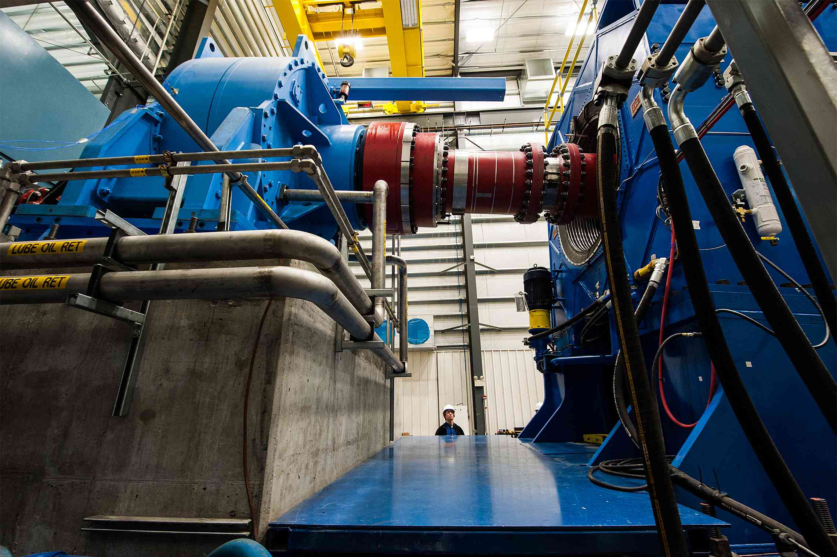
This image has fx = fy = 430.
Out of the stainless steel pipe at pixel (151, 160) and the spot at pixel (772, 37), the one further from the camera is the stainless steel pipe at pixel (151, 160).
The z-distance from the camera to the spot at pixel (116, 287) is 2.1 meters.
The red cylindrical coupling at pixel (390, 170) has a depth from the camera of 4.1 meters.
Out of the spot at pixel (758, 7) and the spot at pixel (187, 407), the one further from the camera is the spot at pixel (187, 407).
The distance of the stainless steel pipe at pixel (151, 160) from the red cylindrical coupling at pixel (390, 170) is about 2.2 meters.
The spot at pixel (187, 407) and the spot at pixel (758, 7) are 2.8 meters apart.
